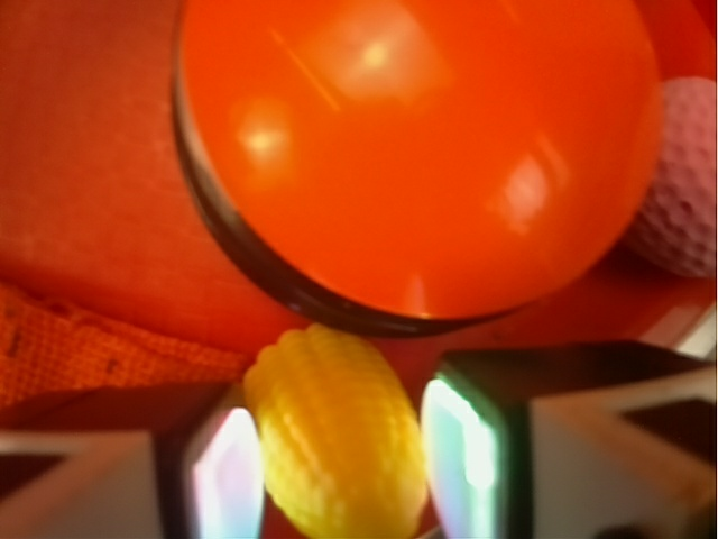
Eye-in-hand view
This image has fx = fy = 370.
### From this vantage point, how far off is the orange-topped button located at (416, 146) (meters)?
The orange-topped button located at (416, 146) is at a depth of 0.047 meters.

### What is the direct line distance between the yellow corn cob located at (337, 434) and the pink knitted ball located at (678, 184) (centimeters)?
The distance separating the yellow corn cob located at (337, 434) and the pink knitted ball located at (678, 184) is roughly 6.8 centimeters.

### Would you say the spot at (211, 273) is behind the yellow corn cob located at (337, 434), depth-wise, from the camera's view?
yep

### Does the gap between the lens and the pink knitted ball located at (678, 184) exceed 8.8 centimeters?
nope

